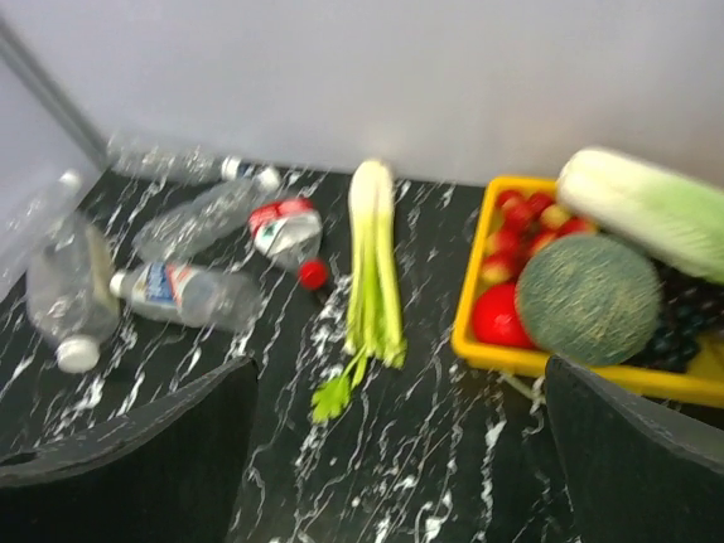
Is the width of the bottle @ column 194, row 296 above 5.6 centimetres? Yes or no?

Yes

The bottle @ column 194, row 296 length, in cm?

It's about 19.5 centimetres long.

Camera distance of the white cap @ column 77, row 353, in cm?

Looks like 57.0 centimetres.

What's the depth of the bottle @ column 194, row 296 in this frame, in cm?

Estimated at 57.7 centimetres.

